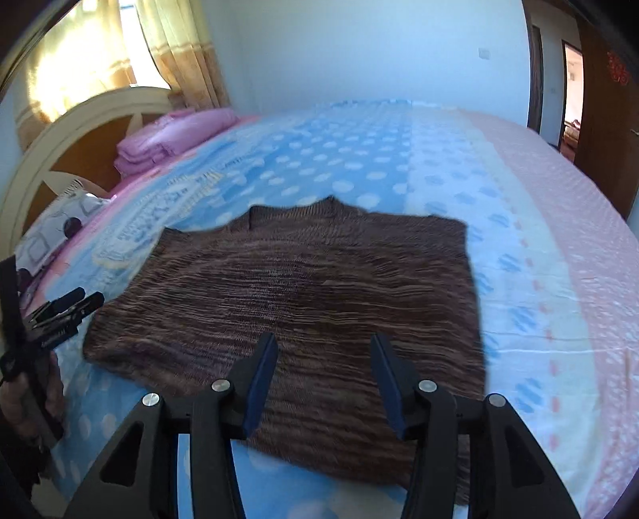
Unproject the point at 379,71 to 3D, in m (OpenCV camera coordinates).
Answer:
(0.441, -1.578, 1.382)

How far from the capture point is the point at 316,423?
0.14m

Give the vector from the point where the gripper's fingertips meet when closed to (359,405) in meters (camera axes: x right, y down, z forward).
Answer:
(0.023, 0.047, 0.012)

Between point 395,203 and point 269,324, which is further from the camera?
point 395,203

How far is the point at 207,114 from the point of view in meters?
0.94

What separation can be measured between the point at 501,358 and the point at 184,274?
12.48 inches

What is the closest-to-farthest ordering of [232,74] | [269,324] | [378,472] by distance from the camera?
[378,472] → [269,324] → [232,74]

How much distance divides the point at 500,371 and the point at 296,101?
2.30m

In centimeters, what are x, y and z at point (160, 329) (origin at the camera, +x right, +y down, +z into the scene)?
(-16.2, 5.5, 20.3)

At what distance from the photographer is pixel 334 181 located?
0.36 meters

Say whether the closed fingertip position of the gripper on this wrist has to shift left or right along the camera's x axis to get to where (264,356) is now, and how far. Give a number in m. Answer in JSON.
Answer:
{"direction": "left", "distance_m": 0.024}

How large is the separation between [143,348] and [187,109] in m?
1.49

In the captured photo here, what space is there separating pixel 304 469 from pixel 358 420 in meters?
0.05

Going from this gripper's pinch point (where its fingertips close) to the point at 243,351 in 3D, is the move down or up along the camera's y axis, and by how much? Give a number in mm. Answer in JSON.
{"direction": "down", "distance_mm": 24}

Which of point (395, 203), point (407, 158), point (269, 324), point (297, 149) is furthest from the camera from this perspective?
point (297, 149)

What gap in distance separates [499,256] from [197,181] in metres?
0.58

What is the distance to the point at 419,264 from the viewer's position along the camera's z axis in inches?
7.93

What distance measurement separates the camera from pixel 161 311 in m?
0.22

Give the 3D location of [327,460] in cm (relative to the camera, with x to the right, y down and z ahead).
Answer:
(0.3, 11.3, 11.8)

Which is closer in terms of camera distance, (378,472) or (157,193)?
(378,472)

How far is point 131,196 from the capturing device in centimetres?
57.3

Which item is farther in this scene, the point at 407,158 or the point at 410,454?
the point at 407,158

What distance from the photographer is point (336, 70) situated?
4.839ft

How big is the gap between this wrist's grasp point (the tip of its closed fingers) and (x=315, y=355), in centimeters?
4.6

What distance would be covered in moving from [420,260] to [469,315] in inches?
2.59

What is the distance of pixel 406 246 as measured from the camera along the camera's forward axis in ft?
0.72

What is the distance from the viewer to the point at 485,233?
0.24 m
